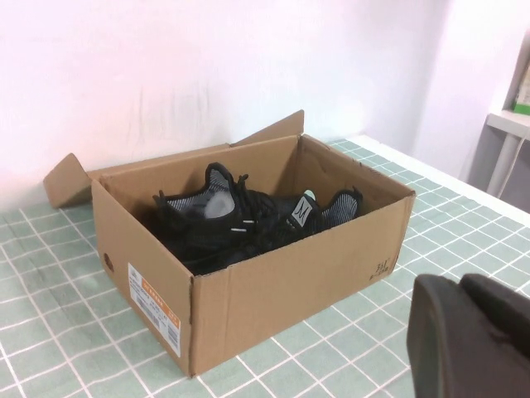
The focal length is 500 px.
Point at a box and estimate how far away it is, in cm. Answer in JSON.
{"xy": [207, 318], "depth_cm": 45.4}
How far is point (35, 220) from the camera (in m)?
0.69
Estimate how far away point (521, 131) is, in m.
1.32
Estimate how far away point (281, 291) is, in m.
0.51
